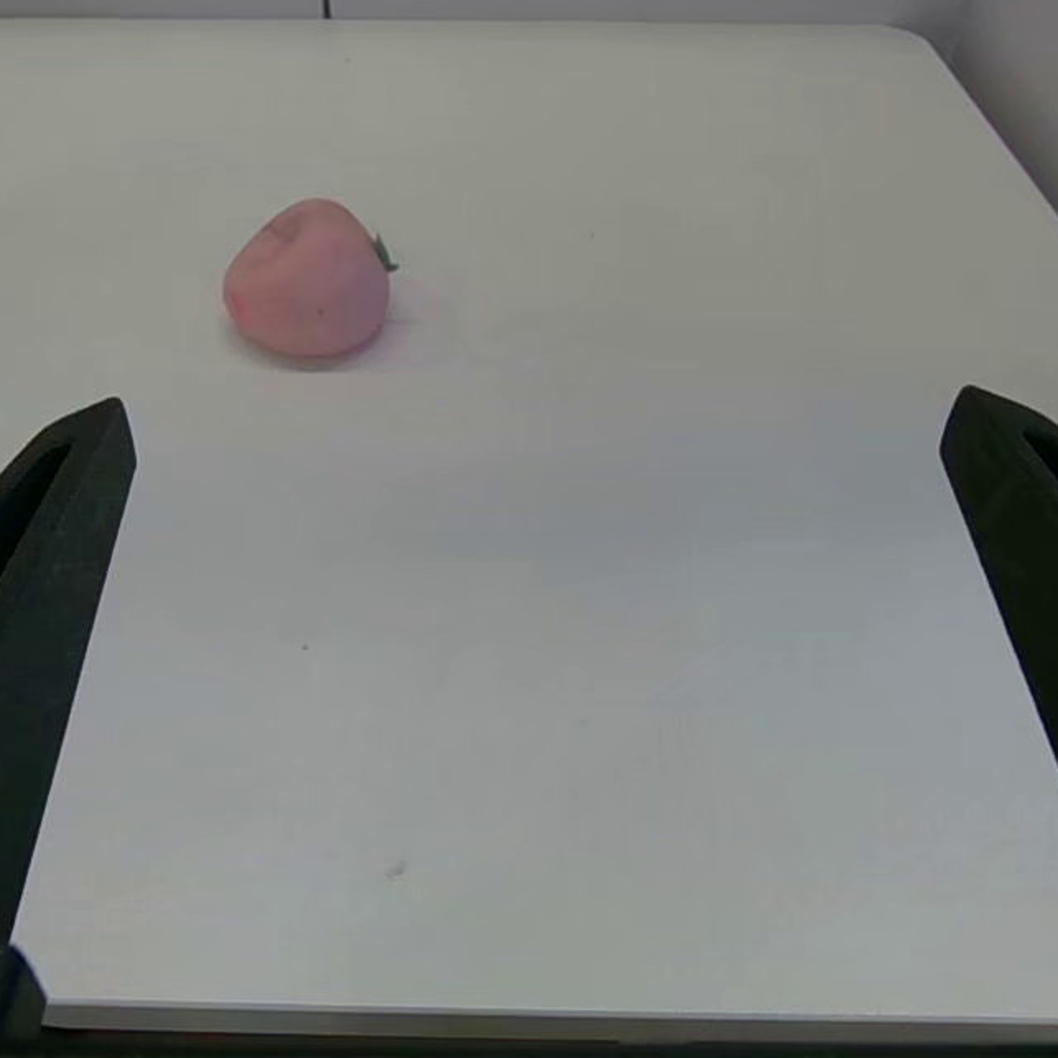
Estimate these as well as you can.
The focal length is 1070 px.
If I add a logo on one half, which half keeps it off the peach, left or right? right
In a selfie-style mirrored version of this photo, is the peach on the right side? yes
